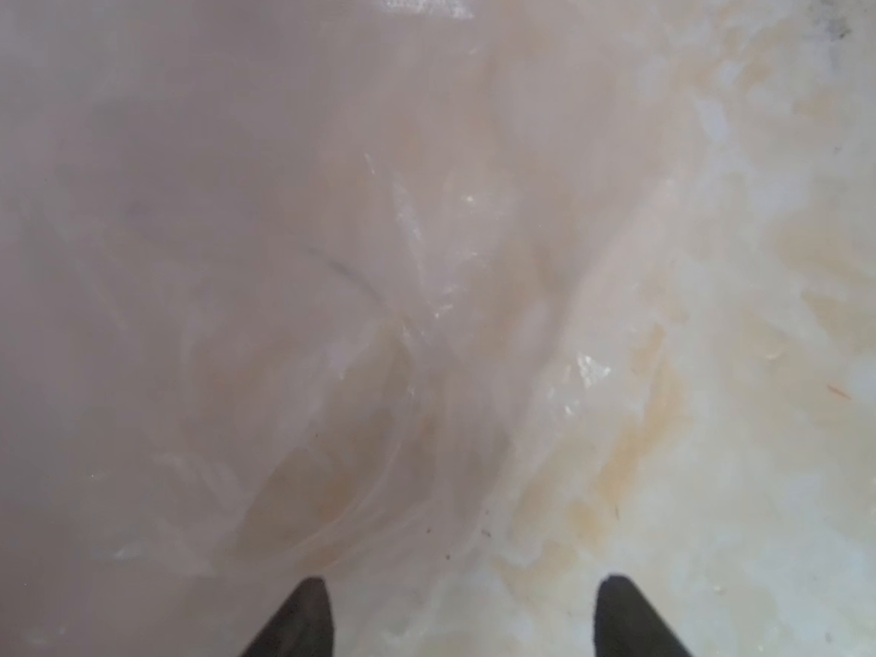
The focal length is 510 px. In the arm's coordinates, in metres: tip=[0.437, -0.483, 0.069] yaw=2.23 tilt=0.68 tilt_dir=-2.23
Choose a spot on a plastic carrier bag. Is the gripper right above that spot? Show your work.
Plastic carrier bag: pixel (190, 170)
Where the gripper would land: (496, 545)
Gap right in the image ≈ -0.105 m
Gap up in the image ≈ 0.114 m
Image right, in the arm's axes = (cos(yaw), sin(yaw)) = (cos(2.23), sin(2.23)) = (-0.612, 0.790)
Image up, in the arm's axes = (-sin(yaw), cos(yaw)) = (-0.790, -0.612)
Move = gap right * image right + gap up * image up = -0.105 * (-0.612, 0.790) + 0.114 * (-0.790, -0.612) = (-0.026, -0.153) m
New position = tip + move = (0.437, -0.483) + (-0.026, -0.153) = (0.411, -0.636) m
Length of the move = sqrt((-0.026)^2 + (-0.153)^2) = 0.155 m
Lined up (within 0.02 m)? 0.155 >= 0.02, so no
